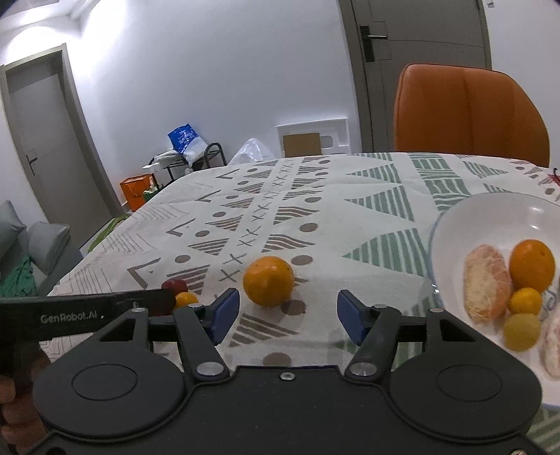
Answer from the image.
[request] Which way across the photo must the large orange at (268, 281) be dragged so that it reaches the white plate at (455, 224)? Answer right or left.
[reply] Right
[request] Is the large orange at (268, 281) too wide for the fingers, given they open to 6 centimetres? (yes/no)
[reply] No
